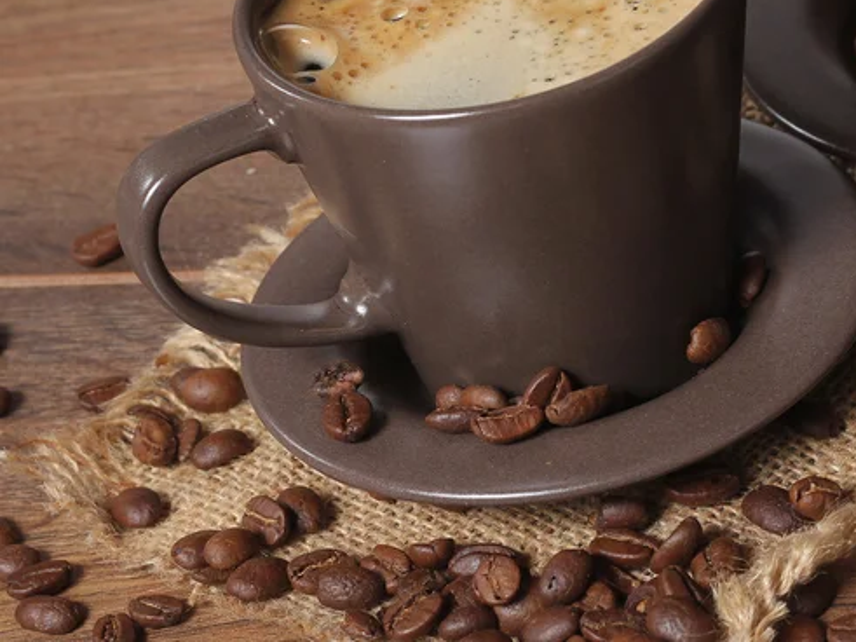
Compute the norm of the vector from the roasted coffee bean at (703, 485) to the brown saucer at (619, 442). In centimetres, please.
Estimated: 2.0 cm.

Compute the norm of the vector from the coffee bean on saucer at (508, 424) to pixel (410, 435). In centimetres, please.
Estimated: 1.7 cm.

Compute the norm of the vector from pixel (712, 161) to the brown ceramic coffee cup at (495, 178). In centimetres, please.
Estimated: 4.2 cm.

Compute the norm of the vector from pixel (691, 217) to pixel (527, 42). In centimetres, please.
Estimated: 3.9 cm.

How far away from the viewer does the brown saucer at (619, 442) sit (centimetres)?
Somewhere near 47.7 cm.

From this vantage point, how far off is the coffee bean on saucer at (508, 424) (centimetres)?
I'd estimate 48.2 cm.

